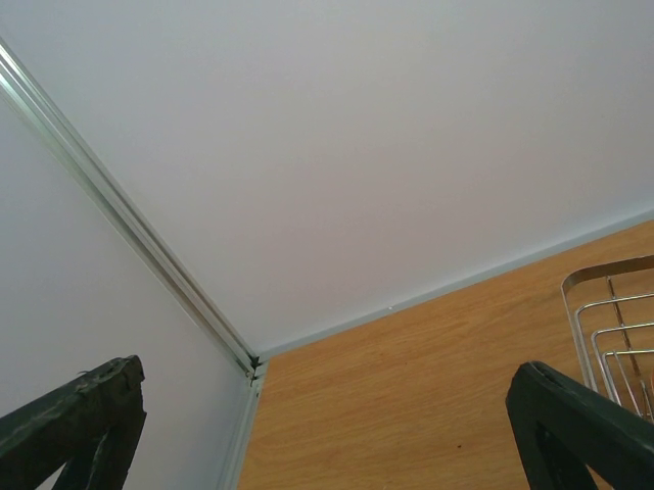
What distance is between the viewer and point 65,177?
1.651 feet

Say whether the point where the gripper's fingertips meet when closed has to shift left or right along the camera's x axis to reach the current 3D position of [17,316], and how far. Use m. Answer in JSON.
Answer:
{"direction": "left", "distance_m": 0.300}

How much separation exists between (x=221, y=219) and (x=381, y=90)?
27.8cm

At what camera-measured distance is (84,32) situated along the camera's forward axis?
45.6 centimetres

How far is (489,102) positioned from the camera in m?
0.463

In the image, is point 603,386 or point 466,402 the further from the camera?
point 466,402

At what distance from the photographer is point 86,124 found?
50.9 centimetres

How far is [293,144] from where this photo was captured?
0.505 meters

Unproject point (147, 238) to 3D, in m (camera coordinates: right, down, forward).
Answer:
(-0.251, -0.005, 0.568)

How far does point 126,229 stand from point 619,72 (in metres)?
0.635

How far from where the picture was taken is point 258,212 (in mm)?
558

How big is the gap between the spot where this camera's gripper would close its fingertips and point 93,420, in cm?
4.9

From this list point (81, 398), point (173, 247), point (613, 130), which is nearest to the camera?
point (81, 398)

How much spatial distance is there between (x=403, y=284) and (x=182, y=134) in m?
0.373

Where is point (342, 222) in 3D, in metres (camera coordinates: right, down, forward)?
(0.027, -0.028, 0.557)

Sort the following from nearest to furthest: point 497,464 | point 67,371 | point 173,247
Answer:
point 497,464 < point 67,371 < point 173,247

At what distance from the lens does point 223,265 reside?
0.608 metres

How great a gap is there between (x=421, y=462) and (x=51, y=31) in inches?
24.37

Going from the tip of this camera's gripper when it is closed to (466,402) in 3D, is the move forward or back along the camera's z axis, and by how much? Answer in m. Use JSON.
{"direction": "forward", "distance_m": 0.318}

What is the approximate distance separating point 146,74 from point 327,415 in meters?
0.469

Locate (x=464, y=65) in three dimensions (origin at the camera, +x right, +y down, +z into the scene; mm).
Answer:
(158, -198, 445)

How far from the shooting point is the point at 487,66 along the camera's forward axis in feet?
1.458

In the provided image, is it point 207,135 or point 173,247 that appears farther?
point 173,247

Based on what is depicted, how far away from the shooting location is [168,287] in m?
0.589

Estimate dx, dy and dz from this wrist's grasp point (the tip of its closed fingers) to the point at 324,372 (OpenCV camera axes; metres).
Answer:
(0.000, 0.149, 0.464)

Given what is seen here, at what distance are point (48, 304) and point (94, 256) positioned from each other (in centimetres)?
9.0
